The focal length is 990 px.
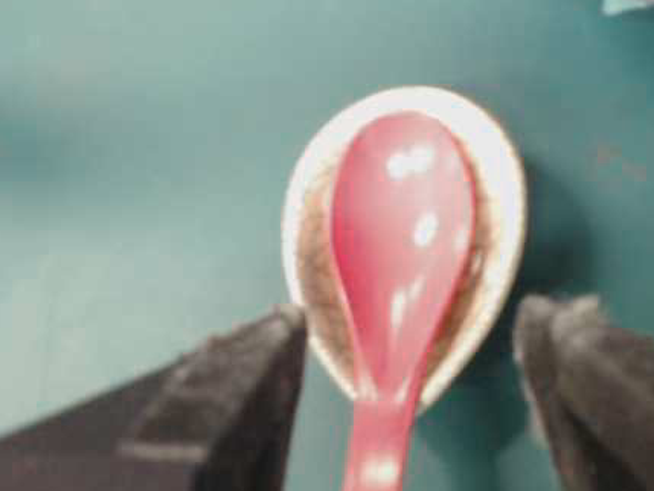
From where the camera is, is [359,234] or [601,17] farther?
[601,17]

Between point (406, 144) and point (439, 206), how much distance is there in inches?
0.82

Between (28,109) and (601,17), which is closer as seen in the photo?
(601,17)

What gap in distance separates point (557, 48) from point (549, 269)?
0.07m

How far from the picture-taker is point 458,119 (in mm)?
262

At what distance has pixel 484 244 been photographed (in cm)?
25.4

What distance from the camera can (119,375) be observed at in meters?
0.29

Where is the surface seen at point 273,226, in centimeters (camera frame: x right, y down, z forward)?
(-1.6, -0.6, 29.8)

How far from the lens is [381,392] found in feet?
0.78

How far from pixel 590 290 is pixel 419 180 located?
53 millimetres

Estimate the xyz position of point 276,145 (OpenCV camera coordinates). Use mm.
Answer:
(-16, -31, 310)

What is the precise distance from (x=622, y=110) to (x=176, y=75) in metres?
0.15

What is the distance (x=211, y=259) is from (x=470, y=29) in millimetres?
106

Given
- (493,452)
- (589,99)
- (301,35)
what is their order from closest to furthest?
(493,452), (589,99), (301,35)

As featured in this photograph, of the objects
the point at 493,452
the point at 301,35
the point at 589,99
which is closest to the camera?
the point at 493,452

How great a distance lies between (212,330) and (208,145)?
64 millimetres

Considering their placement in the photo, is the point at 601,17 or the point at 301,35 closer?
the point at 601,17

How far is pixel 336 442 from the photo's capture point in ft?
0.86

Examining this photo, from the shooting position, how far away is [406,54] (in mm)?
310

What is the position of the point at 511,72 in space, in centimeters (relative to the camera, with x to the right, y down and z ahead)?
(5.5, -5.1, 29.5)

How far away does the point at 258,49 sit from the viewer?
32.8 cm

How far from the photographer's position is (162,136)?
0.33 m

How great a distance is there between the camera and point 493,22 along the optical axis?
305 mm
